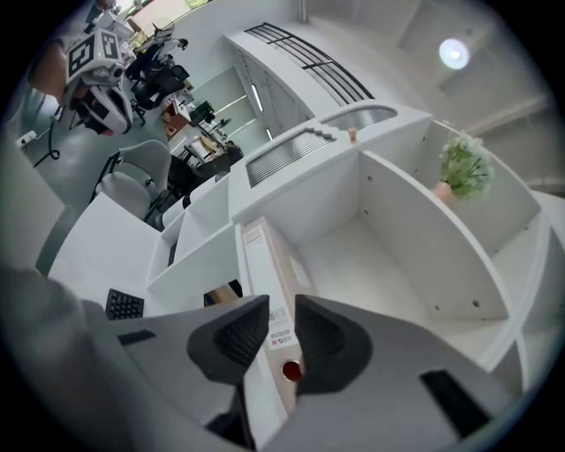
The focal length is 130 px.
Q: If I drew a straight line from point (x=302, y=222) to point (x=365, y=172), how long would it be? Answer in millimeters. Digits only.
A: 194
Q: If I drew a straight line from point (x=275, y=274) to point (x=406, y=239), how long would it be? Answer in millimeters. Digits only.
A: 281
Q: If I drew a straight line from point (x=312, y=202) to point (x=244, y=241), how long would it be? Answer in millimeters. Digits only.
A: 177
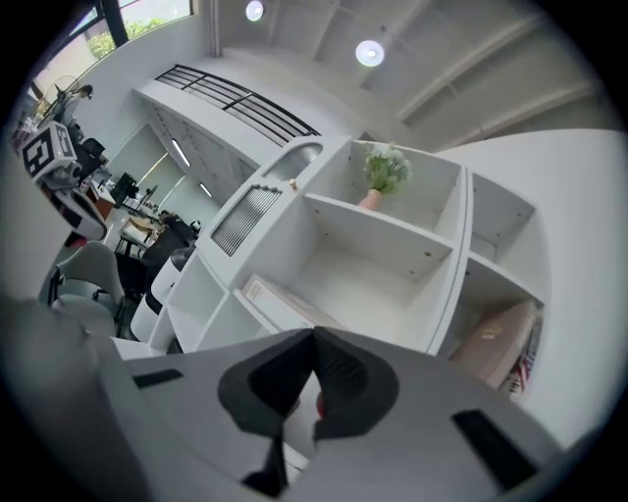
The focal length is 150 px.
Q: If I drew a straight line from point (x=214, y=255) to the binder at pixel (x=285, y=298), how long would it be? Answer in millimeters. Digits only.
A: 267
Q: If I drew a straight line from point (x=176, y=233) to point (x=310, y=285), how long would it be? Answer in millimeters. Digits only.
A: 1811
Q: If I drew a straight line from point (x=192, y=161) to point (x=292, y=202), how long would it be? Answer in millimeters. Digits only.
A: 5017
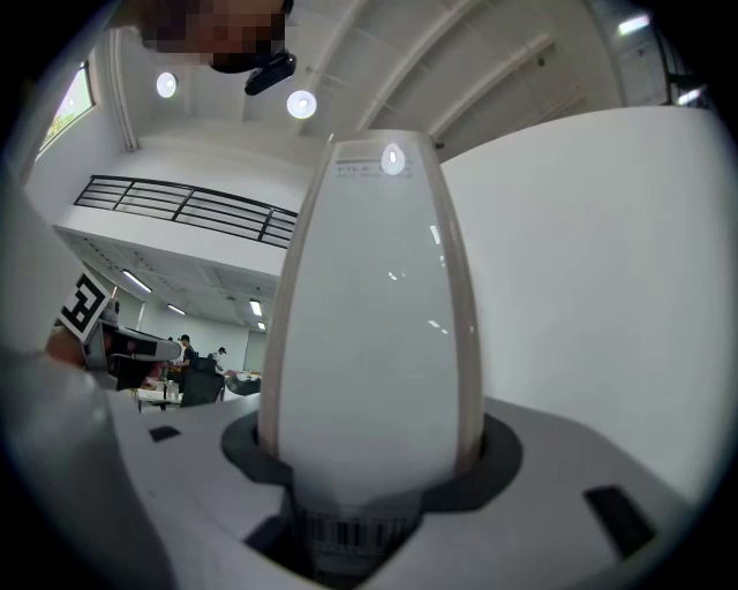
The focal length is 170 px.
Q: If I drew a straight line from point (x=369, y=174) to the box at pixel (x=370, y=323), how long would it be? Answer in millimeters. Digits only.
A: 83
Q: If I drew a straight line from point (x=467, y=244) to point (x=411, y=303), how long would it be? Answer in millimeters. Digits only.
A: 1183
Q: If I drew a straight line from point (x=520, y=371) to point (x=219, y=264), how long would it be? Answer in millimeters. Digits only.
A: 3102
